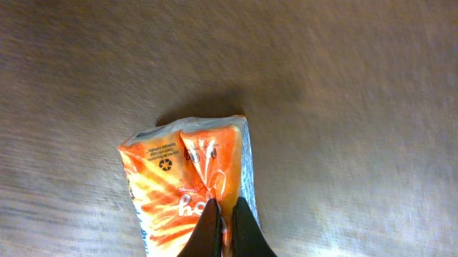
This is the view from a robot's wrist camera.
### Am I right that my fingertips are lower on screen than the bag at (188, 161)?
yes

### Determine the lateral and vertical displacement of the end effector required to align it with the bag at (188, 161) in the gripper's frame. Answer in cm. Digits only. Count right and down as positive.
-1.5, -2.0

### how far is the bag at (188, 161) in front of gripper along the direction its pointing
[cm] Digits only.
0.6

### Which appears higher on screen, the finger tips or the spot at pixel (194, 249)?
the finger tips

